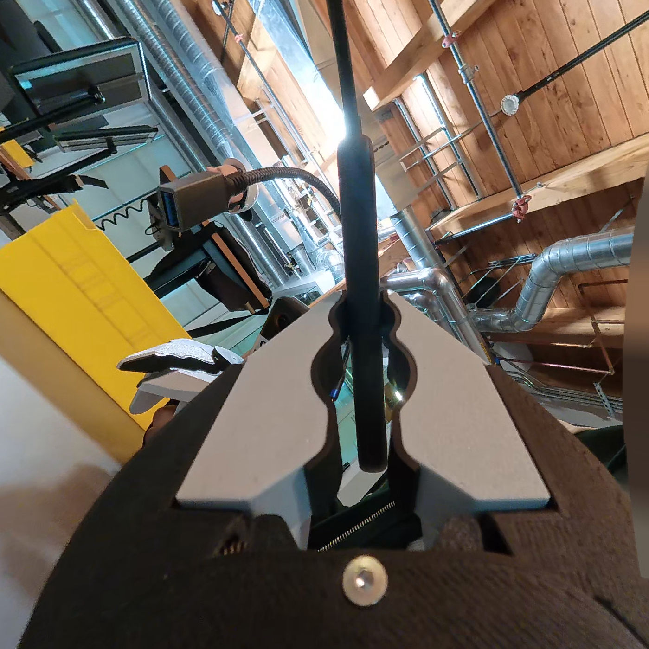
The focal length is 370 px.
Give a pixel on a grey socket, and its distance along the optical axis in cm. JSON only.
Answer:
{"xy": [180, 200], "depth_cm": 14.0}

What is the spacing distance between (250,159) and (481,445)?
17.893 ft

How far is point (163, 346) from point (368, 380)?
0.21 metres

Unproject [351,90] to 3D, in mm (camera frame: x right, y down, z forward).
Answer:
(9, -69, 111)

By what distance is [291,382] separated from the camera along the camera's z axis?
90mm

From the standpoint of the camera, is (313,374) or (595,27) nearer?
(313,374)

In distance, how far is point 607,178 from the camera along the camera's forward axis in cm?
194.1

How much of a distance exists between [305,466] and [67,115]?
4.705 feet

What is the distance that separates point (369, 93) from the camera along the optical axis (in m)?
3.01

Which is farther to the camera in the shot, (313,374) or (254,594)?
(313,374)

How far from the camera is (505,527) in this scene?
0.187 feet

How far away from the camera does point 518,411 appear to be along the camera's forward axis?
2.99 inches

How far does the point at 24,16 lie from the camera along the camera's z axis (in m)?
5.19

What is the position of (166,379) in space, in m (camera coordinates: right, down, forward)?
(-0.100, 0.036, 0.257)

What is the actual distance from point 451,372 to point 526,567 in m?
0.05

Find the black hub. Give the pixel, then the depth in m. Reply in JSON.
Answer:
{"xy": [360, 268], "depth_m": 0.118}

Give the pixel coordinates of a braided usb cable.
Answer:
(274,173)

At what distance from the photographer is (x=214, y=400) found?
8.7 cm

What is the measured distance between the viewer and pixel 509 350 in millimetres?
3653
